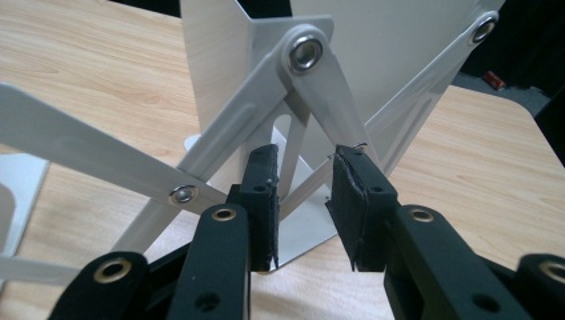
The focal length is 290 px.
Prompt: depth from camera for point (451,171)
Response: 27.0 cm

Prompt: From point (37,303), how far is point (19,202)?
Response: 7.5 cm

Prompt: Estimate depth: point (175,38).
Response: 36.3 cm

